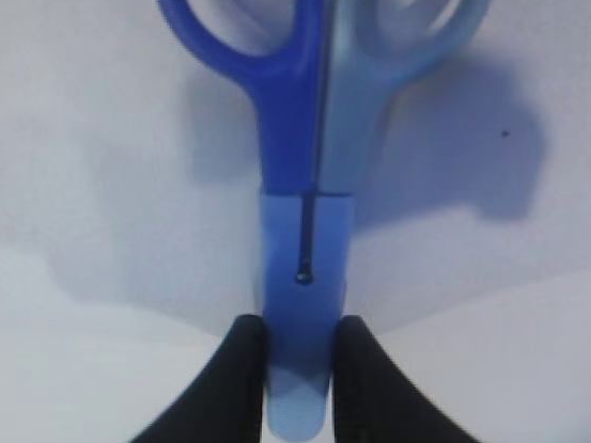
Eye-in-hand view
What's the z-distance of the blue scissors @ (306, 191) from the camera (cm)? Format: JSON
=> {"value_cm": 9.5}
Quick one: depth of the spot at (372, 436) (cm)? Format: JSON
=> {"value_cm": 7.4}
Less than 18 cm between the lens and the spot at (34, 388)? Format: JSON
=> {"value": true}
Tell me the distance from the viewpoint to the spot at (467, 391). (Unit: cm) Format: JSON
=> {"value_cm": 14.6}
